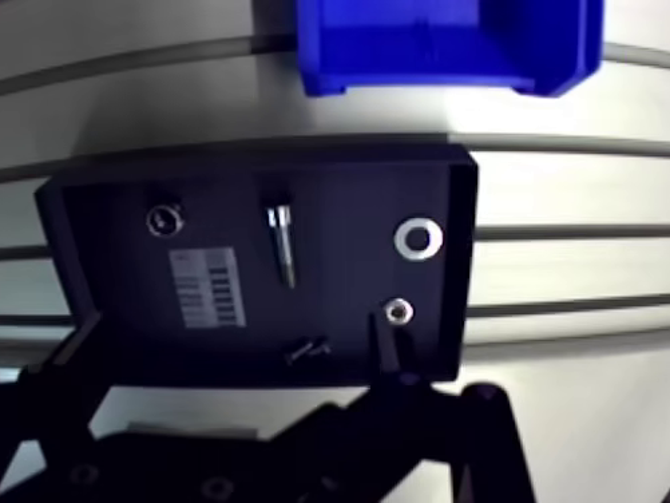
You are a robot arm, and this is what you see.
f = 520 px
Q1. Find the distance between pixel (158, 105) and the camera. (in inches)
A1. 9.1 in

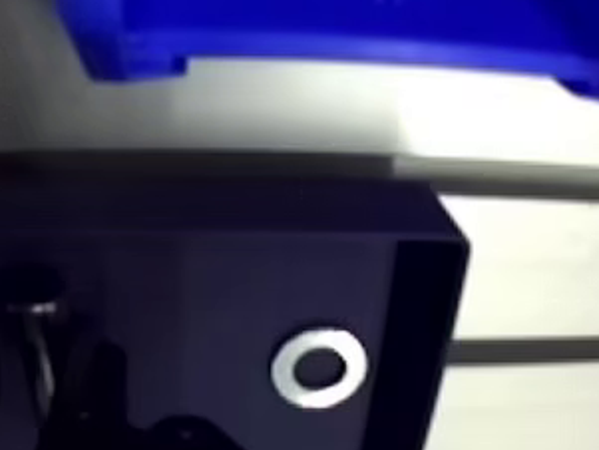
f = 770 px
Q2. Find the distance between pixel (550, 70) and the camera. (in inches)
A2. 5.2 in

